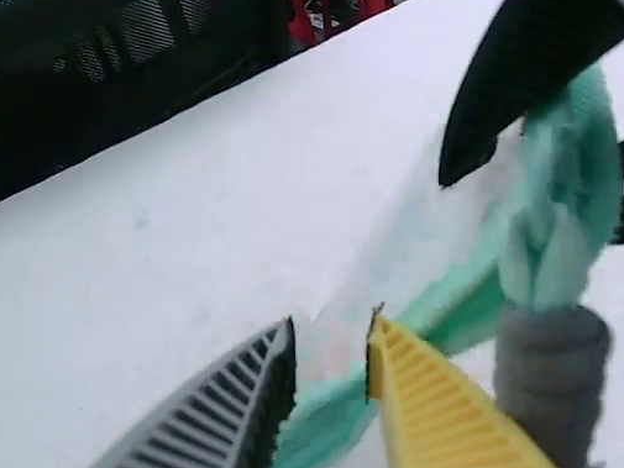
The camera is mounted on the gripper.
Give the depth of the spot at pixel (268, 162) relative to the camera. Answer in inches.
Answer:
16.3
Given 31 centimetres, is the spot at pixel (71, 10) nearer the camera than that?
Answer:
No.
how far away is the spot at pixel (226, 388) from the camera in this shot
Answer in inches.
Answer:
4.2
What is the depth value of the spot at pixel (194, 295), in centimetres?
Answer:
33.9
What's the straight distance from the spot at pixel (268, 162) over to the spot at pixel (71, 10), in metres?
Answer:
0.255
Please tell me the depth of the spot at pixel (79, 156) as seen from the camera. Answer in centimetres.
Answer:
61.1
